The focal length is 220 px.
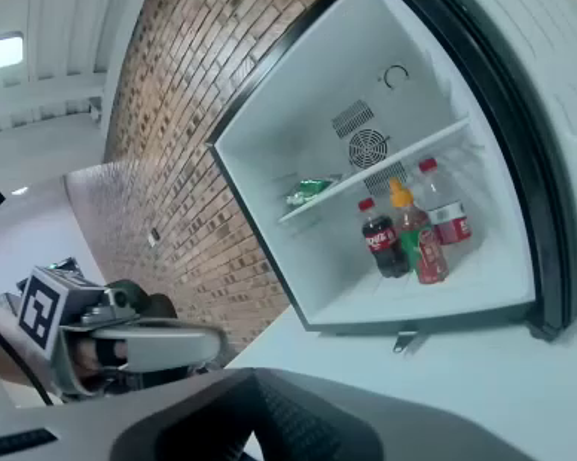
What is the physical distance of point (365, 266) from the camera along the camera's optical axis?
51.2 cm

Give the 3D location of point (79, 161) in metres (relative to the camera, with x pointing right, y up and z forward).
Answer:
(-1.928, 0.715, 1.562)

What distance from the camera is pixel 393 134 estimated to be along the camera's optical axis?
403 mm

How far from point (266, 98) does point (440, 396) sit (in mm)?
479

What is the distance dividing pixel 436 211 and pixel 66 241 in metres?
6.62

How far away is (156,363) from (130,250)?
2.48m

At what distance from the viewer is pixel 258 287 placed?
3.367ft

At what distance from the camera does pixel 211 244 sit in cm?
112.1

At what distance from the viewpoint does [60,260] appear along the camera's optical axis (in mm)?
3724

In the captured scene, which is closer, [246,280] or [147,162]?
[246,280]

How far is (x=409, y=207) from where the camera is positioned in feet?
1.13

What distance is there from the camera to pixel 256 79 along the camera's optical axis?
0.31 metres

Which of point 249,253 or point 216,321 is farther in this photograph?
point 216,321

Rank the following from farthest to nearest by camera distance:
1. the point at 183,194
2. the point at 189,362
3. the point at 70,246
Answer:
1. the point at 70,246
2. the point at 183,194
3. the point at 189,362

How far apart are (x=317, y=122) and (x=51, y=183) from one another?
6.85 m

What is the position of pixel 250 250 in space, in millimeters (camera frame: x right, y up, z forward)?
(-165, -87, 970)

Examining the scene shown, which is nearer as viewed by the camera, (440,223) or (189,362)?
(189,362)

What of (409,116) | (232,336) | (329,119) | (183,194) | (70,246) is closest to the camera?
(409,116)

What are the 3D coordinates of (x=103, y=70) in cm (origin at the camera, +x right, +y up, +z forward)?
(-145.0, 137.7, 128.6)

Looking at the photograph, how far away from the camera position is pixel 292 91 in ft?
1.21

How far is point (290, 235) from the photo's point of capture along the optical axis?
1.412 feet

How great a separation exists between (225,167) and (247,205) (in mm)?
83

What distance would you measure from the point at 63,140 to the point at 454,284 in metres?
2.64
